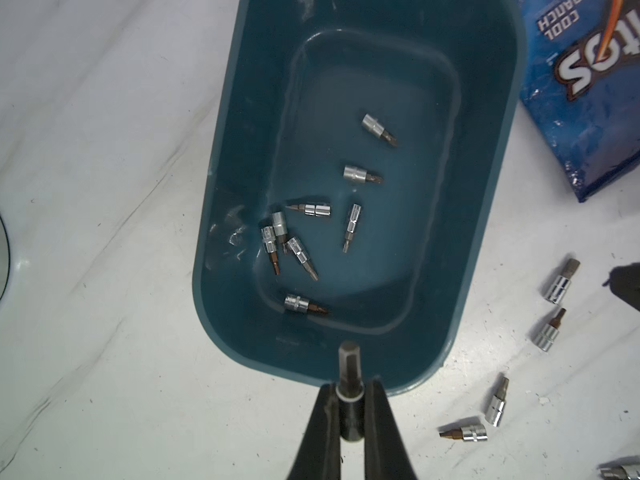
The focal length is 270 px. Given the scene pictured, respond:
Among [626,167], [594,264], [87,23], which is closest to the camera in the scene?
[626,167]

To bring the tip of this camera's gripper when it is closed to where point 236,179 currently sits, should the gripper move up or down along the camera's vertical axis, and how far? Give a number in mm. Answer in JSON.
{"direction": "up", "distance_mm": 89}

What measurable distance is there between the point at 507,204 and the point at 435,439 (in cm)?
20.0

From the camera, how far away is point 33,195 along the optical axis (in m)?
0.245

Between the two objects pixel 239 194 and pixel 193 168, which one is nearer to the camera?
pixel 239 194

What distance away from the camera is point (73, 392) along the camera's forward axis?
261 millimetres

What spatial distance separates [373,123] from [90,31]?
23.2cm

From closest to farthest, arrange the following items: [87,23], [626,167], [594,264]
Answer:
1. [626,167]
2. [594,264]
3. [87,23]

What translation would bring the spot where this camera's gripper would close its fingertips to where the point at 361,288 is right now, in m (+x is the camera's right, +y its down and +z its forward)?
(0.027, -0.013, 0.127)

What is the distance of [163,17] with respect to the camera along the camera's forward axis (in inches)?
8.62

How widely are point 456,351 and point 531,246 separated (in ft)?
0.334

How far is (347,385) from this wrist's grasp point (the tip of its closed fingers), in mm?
16

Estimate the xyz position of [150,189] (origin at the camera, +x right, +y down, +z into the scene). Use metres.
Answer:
(-0.139, -0.039, 0.235)

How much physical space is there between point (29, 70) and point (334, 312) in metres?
0.305

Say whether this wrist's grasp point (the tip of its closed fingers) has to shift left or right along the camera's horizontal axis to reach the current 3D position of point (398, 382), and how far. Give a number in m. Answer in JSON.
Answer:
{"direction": "right", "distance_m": 0.041}

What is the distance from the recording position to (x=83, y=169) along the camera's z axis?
239mm

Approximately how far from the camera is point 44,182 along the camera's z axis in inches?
9.57

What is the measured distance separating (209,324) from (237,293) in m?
0.041

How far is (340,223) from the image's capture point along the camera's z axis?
0.218m

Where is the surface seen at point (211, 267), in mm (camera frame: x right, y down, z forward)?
(-71, 17, 185)

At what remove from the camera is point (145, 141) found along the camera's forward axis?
0.231 meters

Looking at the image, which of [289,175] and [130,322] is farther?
[130,322]

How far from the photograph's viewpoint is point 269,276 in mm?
229

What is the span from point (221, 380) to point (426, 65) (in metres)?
0.297

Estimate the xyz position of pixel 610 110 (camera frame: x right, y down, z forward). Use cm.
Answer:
(20.2, -8.5, 17.1)

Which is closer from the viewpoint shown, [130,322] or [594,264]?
[594,264]

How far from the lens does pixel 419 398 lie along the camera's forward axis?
0.229m
